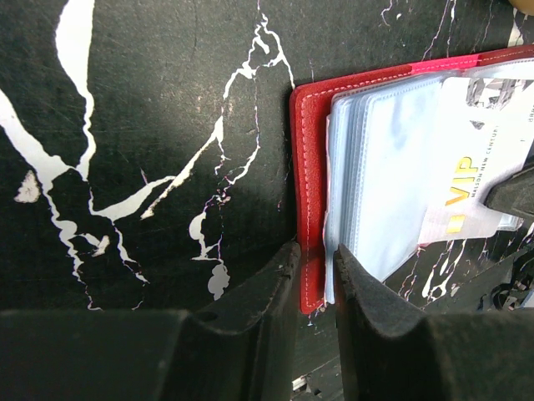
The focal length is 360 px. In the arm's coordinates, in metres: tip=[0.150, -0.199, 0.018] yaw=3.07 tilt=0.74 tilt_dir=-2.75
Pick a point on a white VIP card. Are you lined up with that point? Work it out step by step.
White VIP card: at (492, 108)
Spot straight below the gripper: (314, 247)
Gap right in the image ≈ 0.081 m
Gap up in the image ≈ 0.048 m
Image right, in the arm's axes = (cos(yaw), sin(yaw)) = (cos(3.07), sin(3.07)) = (-0.997, 0.072)
Image up, in the arm's axes = (-sin(yaw), cos(yaw)) = (-0.072, -0.997)
Move = gap right · image right + gap up · image up = 0.081 · (-0.997, 0.072) + 0.048 · (-0.072, -0.997) = (-0.084, -0.042) m
Goal = tip + move = (0.150, -0.199) + (-0.084, -0.042) = (0.066, -0.241) m
Distance to move = √((-0.084)² + (-0.042)²) = 0.094 m
Lined up (within 0.02 m)? 0.094 ≥ 0.02, so no
